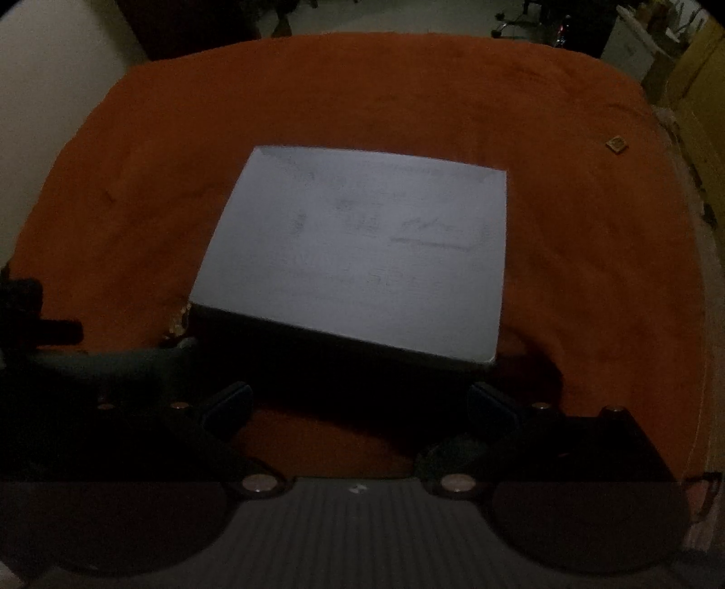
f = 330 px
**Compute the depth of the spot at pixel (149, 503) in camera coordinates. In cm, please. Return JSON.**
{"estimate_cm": 4.5}

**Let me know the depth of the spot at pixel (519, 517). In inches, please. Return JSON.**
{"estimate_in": 1.8}

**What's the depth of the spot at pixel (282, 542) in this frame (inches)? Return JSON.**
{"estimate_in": 1.7}

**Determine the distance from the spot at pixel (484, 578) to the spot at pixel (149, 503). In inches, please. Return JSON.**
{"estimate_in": 2.2}

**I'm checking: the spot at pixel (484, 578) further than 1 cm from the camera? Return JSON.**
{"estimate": true}

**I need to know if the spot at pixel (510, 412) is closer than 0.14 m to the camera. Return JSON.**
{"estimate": true}

